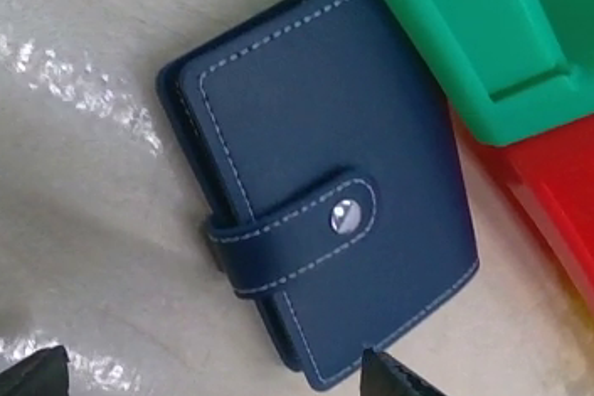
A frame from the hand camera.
Compute the distance from the fingertips to the card holder at 310,118.
2.5 inches
